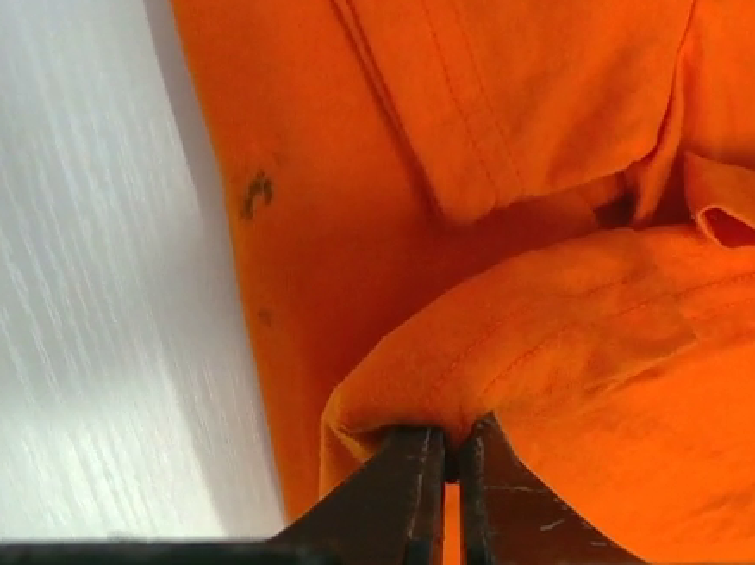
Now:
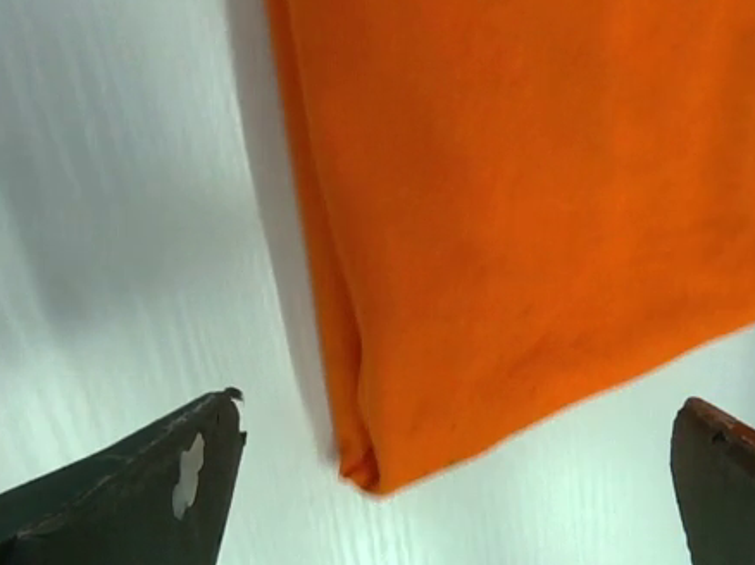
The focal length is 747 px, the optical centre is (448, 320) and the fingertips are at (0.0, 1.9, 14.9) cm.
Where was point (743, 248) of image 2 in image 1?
[754, 515]
